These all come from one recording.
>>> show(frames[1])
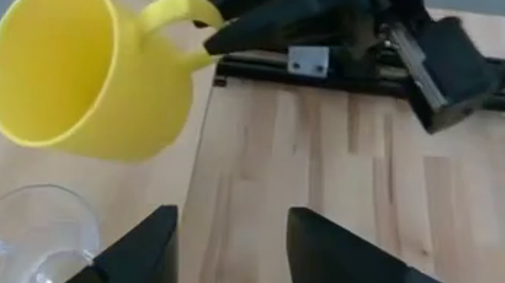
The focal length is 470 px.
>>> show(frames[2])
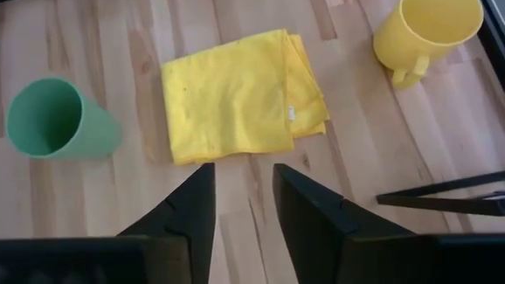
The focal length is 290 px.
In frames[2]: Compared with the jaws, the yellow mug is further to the right in the image.
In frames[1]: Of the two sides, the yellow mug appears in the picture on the left.
